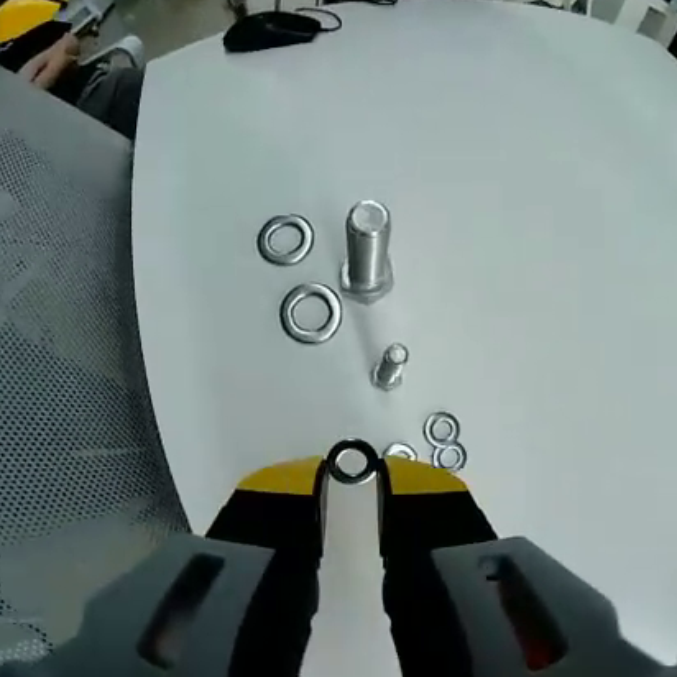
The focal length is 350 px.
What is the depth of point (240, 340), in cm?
20.3
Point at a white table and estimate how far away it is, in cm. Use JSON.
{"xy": [579, 179], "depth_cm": 23.2}
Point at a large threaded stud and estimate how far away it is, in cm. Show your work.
Location: (365, 248)
Edges: (347, 249), (388, 249)
Apparent span = 388 - 347 = 41 px
Real span ≈ 1.9 cm
Depth = focal length × real span / apparent span = 350 × 1.9 / 41 = 16.2 cm
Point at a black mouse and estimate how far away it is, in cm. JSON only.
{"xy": [271, 28], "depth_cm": 28.5}
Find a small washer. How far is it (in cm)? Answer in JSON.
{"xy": [352, 462], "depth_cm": 14.0}
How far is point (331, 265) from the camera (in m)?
0.215
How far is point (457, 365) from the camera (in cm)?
19.1
